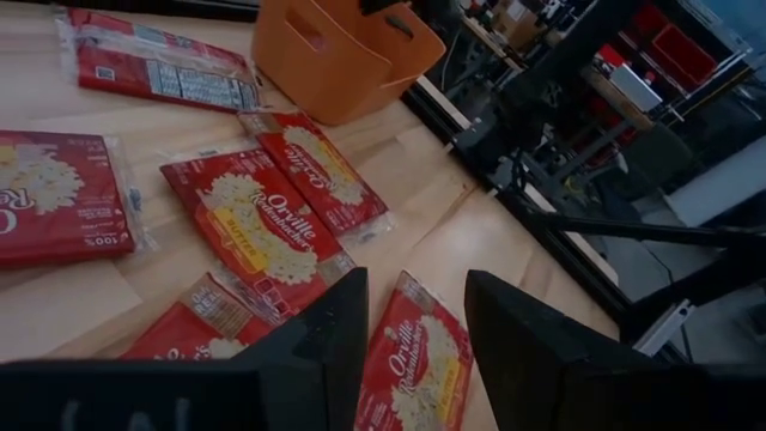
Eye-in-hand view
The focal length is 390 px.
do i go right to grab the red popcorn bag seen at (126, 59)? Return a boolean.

False

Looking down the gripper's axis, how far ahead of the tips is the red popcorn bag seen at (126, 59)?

Roughly 27.6cm.

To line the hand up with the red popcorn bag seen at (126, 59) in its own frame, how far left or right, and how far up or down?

24.5cm left, then 7.3cm up.

